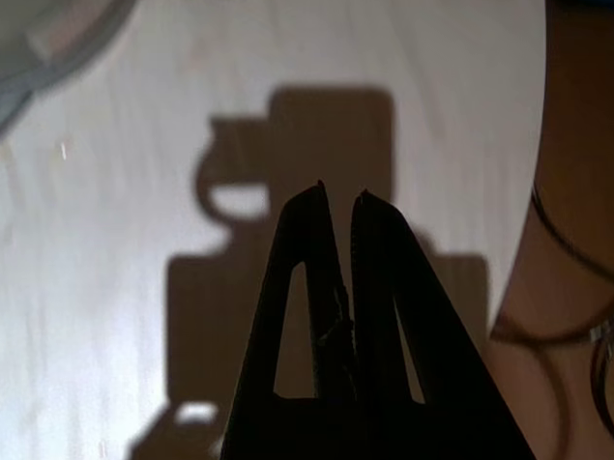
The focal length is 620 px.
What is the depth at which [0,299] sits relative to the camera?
0.700 feet

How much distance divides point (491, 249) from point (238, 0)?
124 mm

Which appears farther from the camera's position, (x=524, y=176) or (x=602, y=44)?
(x=602, y=44)

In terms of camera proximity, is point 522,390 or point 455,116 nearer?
point 455,116

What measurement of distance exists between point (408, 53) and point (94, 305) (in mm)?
140

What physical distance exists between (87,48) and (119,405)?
123 mm

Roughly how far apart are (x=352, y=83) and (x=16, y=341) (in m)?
0.15

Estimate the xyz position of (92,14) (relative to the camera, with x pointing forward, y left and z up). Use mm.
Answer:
(201, 70, 70)

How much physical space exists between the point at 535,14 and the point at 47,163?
0.18 metres

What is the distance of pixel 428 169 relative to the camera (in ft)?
0.71

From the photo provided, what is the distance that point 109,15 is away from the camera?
21.1 cm

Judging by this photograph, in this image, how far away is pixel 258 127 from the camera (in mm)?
217

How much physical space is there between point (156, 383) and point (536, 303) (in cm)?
42.8

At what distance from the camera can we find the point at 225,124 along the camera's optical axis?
21.7 cm

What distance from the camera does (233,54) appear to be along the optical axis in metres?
0.22

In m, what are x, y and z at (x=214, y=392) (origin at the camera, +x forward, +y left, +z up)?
(0.216, 0.032, -0.057)

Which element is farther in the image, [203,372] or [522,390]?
[522,390]

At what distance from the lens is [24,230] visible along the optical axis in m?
0.21

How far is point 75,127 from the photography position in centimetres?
21.5

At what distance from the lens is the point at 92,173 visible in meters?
0.21

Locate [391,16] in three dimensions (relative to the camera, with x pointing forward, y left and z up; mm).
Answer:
(220, -29, 75)
